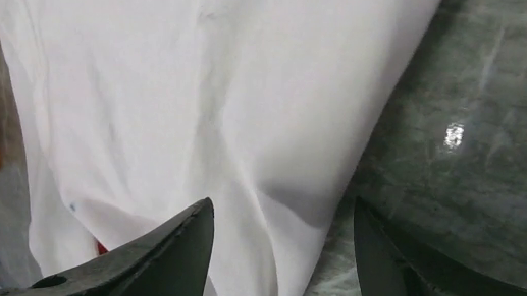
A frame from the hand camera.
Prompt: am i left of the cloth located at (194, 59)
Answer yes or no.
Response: no

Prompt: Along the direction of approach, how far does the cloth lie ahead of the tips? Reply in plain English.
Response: It's 5.6 cm.

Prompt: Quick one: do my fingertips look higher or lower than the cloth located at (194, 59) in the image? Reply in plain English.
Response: The fingertips are lower in the image.

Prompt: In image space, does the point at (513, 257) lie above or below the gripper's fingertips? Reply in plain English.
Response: In the picture, the point at (513, 257) is below the gripper's fingertips.

